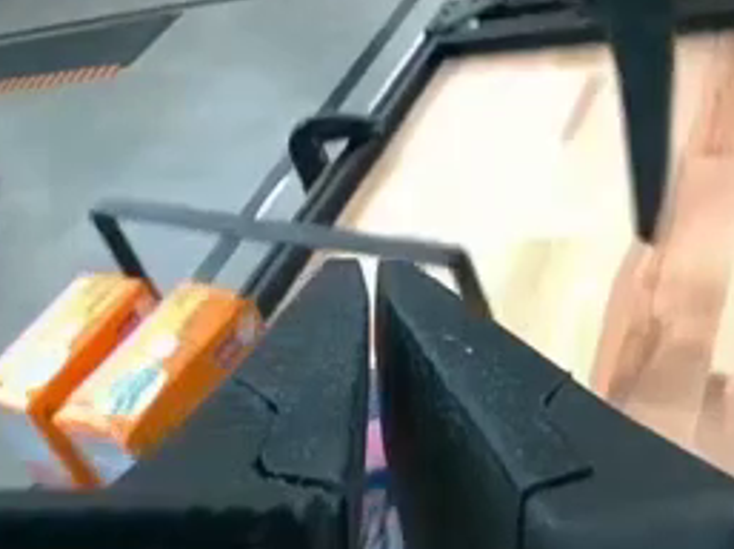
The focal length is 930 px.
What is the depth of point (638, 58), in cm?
21.2
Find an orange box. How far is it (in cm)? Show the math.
Pixel: (101, 304)
Opposite edges: (25, 467), (83, 279)
Apparent span = √((83 − 25)² + (467 − 279)²) = 197 px
Physical span ≈ 8.0 cm
Depth = focal length × physical span ÷ apparent span = 930 × 8.0 ÷ 197 = 37.8 cm
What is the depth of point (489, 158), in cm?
66.1
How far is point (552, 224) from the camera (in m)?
0.575
